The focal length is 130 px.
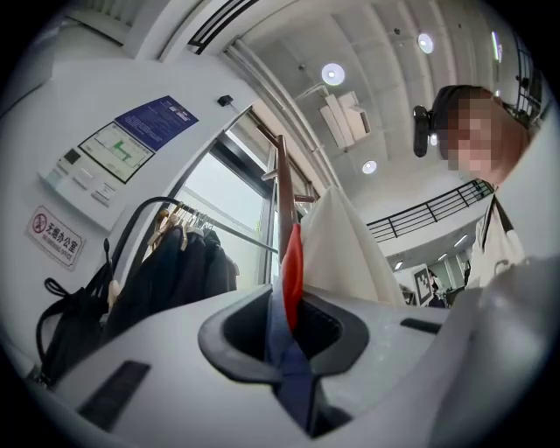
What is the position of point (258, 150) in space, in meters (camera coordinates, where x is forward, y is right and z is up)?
(2.274, -0.358, 1.288)

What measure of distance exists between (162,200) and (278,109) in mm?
3241

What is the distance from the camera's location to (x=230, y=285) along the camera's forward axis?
306mm

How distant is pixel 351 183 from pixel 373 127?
250.0 centimetres

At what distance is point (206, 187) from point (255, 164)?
74.3 centimetres

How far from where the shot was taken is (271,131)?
9.145 feet

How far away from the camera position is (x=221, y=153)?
125.5 cm

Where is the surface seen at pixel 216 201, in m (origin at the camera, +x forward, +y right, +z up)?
(1.103, -0.543, 0.165)

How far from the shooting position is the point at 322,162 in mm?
3622

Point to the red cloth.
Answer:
(291, 271)

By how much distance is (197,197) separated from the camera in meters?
0.951

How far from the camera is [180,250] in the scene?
0.241 meters

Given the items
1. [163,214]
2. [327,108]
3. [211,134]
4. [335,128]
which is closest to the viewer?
[163,214]

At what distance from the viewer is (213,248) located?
1.004 ft

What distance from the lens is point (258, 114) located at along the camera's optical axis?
2.445 meters

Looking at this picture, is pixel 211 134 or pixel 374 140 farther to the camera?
pixel 374 140

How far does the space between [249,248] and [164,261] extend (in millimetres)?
1020

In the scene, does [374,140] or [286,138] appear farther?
[374,140]
